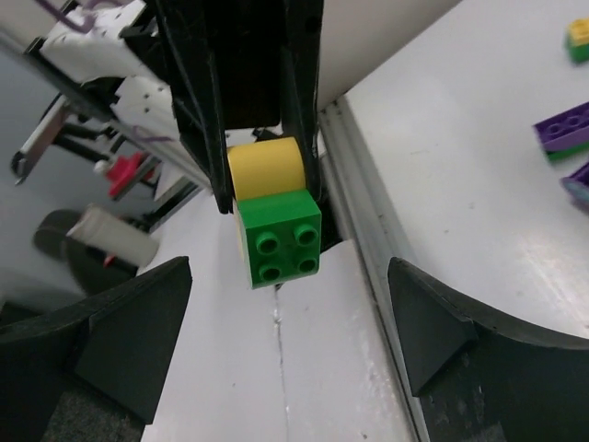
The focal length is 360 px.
In a horizontally mirrored copy of this shot, the purple lego at (565, 131) sits on which side of the green lego at (279, 225), left or right?
left
If the only one of the purple lego at (565, 131) and the green lego at (279, 225) left unmoved is the one nearest the lens, is the green lego at (279, 225) left unmoved?
yes
Splitting the photo into two halves along a vertical line through the gripper, is the purple lego at (565, 131) missing from the right or left part?
left
Using a camera frame where z increases straight out from the lens, is the z value of the green lego at (279, 225) larger than that of the purple lego at (565, 131)?
no
